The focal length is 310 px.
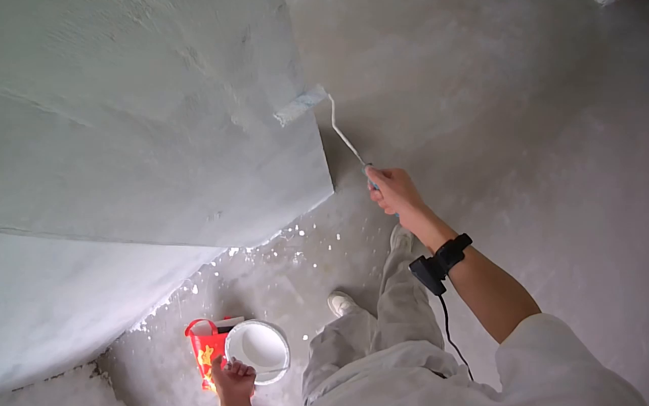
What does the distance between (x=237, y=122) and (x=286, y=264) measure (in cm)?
112.8

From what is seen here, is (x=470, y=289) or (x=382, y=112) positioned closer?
(x=470, y=289)

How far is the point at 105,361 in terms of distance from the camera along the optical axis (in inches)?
57.34

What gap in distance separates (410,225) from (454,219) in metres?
1.176

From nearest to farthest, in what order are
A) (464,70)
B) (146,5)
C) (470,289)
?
1. (146,5)
2. (470,289)
3. (464,70)

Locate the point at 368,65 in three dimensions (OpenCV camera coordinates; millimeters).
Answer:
(274, -876, 1828)

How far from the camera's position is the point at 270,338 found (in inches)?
29.22

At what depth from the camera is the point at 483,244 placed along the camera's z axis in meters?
1.491

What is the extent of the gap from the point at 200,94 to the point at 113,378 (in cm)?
206.1

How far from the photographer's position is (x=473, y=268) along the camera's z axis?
41.4 cm

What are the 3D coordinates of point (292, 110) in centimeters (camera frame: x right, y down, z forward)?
(-6.1, -17.6, 57.2)

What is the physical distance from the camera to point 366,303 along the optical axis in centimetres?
147.8

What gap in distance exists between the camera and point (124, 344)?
1489mm

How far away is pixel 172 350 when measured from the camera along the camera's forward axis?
1492 mm

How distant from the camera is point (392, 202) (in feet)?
1.670

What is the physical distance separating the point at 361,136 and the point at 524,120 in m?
1.136

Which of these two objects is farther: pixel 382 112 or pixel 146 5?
pixel 382 112

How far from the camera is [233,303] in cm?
156.4

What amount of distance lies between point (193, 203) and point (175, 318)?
120.2cm

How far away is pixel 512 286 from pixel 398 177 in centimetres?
26.3

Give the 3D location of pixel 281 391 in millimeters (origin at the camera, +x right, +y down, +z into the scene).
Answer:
(-237, 997, 1423)

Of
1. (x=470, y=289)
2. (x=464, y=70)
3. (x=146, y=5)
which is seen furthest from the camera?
(x=464, y=70)

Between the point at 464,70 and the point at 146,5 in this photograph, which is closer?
the point at 146,5
